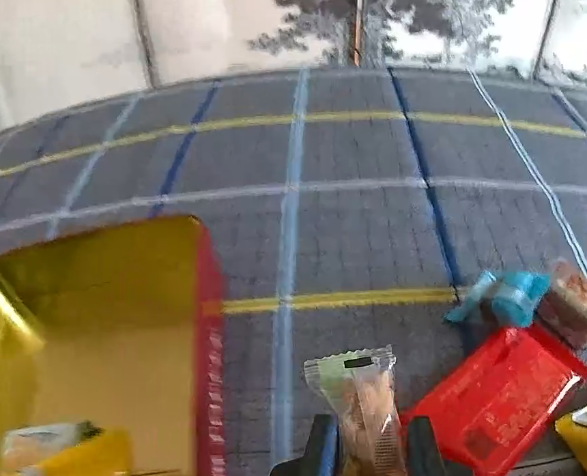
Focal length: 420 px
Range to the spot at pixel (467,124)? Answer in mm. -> 376
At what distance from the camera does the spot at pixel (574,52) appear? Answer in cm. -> 87
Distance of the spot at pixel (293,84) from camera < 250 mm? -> No.
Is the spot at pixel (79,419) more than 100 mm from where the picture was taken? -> Yes.
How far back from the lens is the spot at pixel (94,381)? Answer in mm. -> 215
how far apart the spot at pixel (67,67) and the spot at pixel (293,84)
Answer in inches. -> 30
